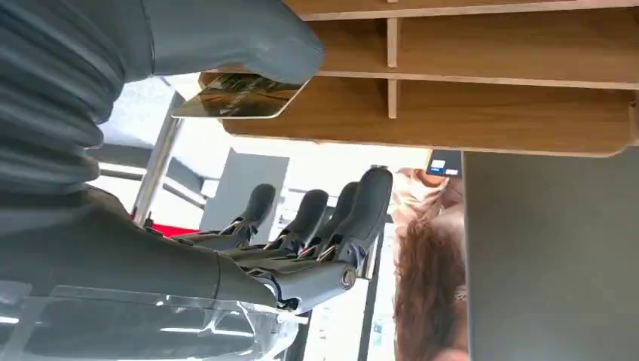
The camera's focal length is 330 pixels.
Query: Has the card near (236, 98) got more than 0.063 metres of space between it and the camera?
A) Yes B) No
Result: A)
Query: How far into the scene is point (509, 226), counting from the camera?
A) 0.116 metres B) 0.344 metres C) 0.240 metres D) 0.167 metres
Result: D)
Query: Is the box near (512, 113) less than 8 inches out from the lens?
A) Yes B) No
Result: A)
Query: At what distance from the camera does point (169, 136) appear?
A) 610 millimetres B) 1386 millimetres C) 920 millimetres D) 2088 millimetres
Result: B)
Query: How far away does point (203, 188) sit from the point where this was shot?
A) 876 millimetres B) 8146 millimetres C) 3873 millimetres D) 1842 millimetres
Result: C)
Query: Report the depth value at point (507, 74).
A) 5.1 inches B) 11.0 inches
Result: A)
